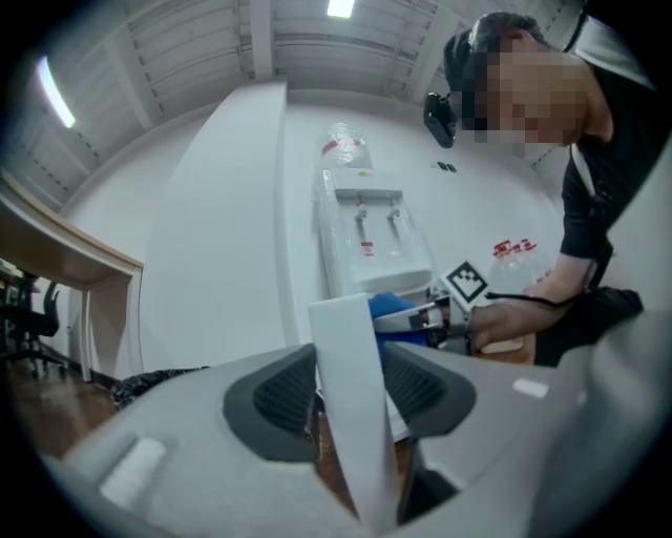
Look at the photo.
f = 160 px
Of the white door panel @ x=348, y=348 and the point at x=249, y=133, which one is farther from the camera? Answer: point at x=249, y=133
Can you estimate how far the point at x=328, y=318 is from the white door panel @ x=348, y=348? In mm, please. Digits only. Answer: 23
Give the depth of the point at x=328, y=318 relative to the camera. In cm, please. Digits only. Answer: 9.7
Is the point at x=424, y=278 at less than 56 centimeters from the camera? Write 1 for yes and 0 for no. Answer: 1
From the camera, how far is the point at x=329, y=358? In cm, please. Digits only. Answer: 9.3
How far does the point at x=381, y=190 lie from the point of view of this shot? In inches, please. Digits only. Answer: 20.1
